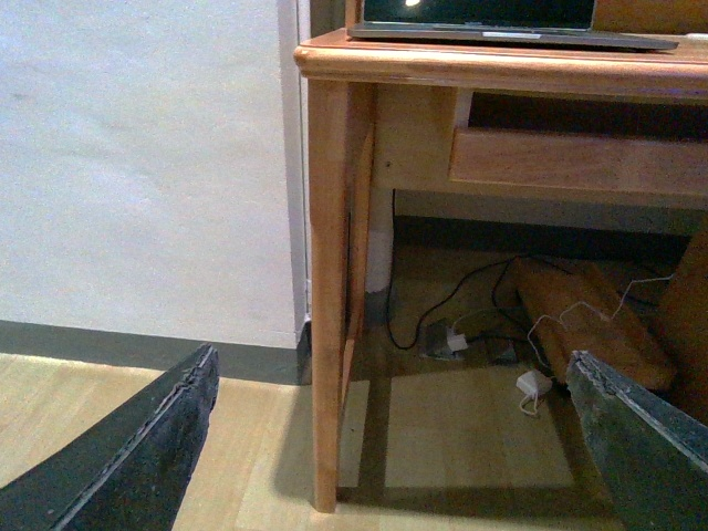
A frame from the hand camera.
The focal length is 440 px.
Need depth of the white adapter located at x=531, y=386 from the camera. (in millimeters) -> 1021 millimeters
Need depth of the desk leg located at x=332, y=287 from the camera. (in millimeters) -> 515 millimeters
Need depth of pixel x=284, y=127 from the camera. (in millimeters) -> 699 millimeters
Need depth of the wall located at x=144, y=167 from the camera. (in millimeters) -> 753 millimeters
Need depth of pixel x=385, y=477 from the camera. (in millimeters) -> 838 millimeters
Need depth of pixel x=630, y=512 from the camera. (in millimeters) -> 83 millimeters
